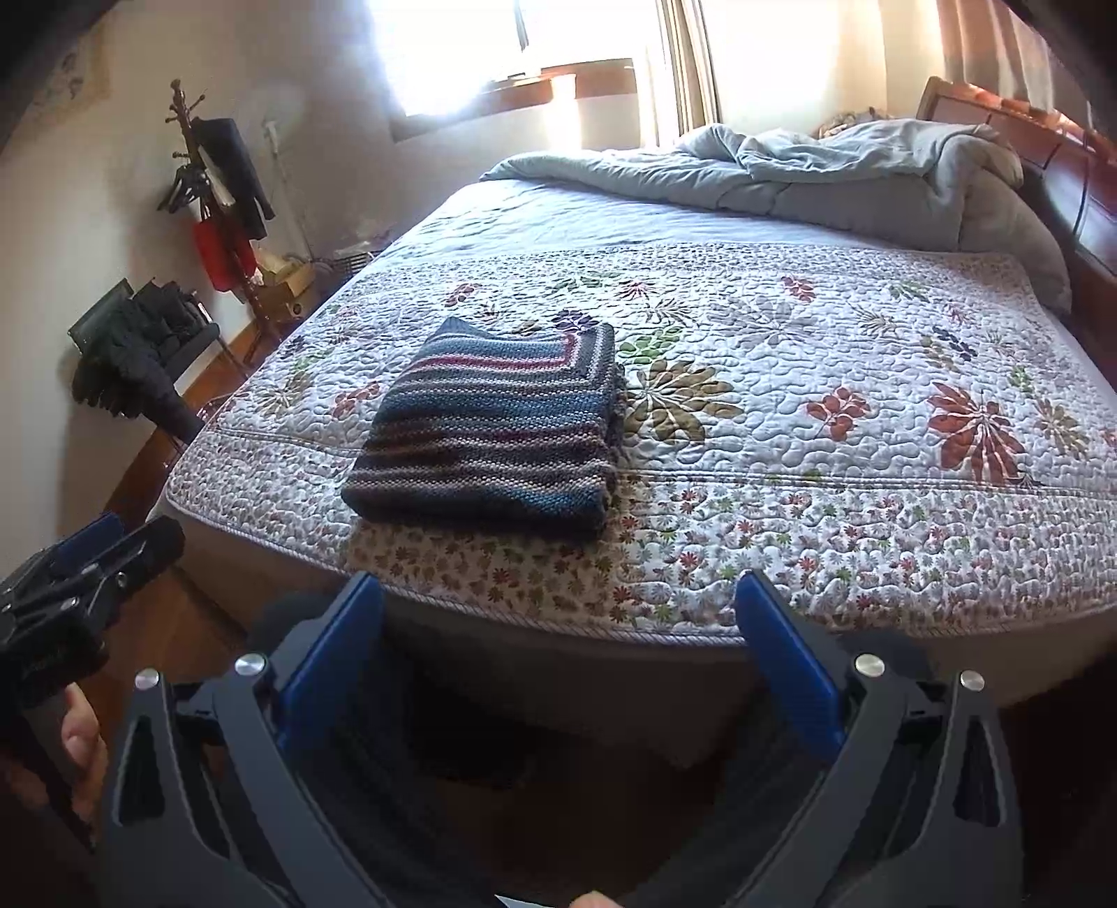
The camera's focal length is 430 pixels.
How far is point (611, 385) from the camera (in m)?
0.395
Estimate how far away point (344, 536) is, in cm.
38.7
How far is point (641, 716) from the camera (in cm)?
38.9
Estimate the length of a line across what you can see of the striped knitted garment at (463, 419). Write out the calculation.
True span ~ 24.4 cm
Endpoints: (377, 411), (618, 434)
Apparent span = sqrt((618 - 377)**2 + (434 - 411)**2) = 242 px
